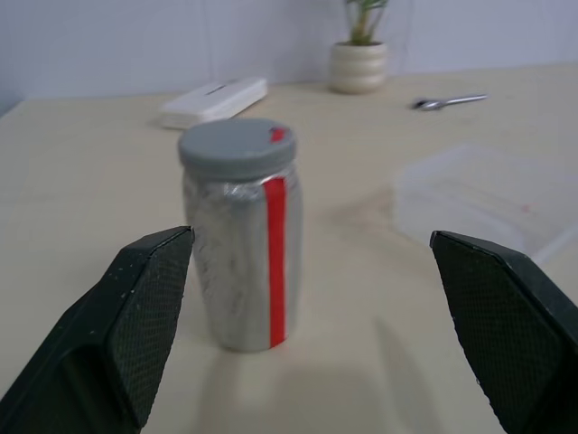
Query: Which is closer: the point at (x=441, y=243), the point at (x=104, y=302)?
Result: the point at (x=104, y=302)
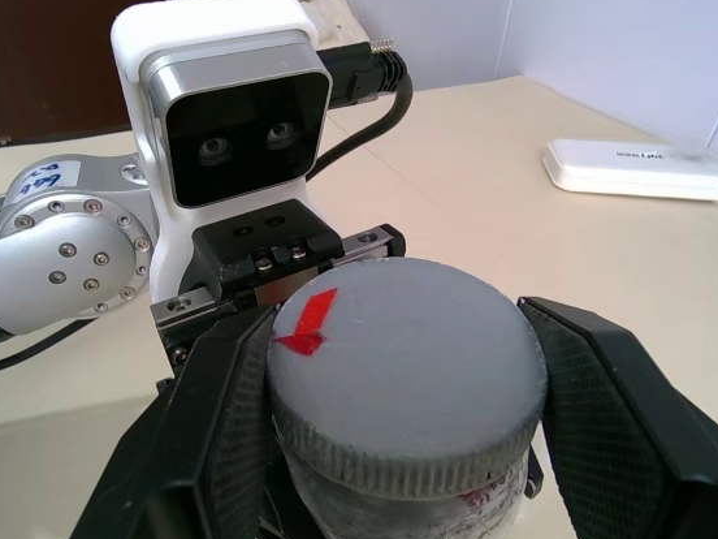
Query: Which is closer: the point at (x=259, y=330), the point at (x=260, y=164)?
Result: the point at (x=259, y=330)
